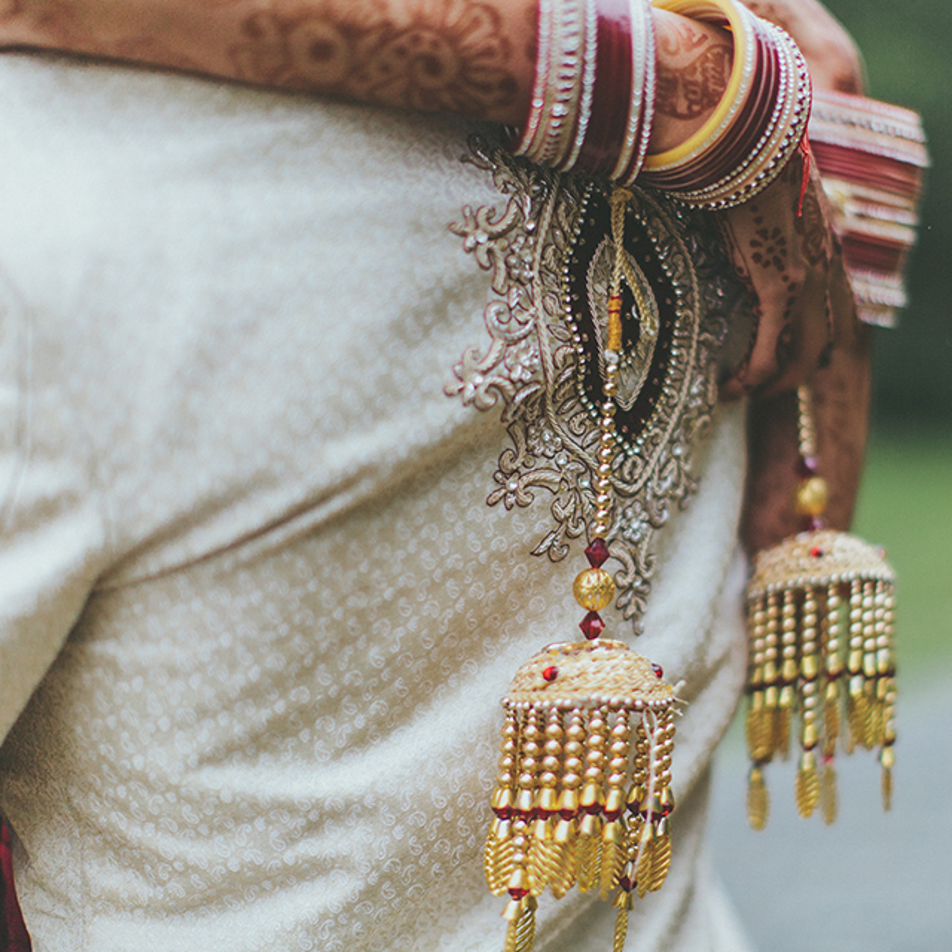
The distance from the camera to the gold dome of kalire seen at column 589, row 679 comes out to 50.9 cm.
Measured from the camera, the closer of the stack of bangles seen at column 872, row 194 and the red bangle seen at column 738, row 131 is the red bangle.
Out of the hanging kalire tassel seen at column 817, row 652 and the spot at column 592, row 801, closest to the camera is the spot at column 592, row 801.
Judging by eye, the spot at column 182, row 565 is 48.5 cm from the camera.
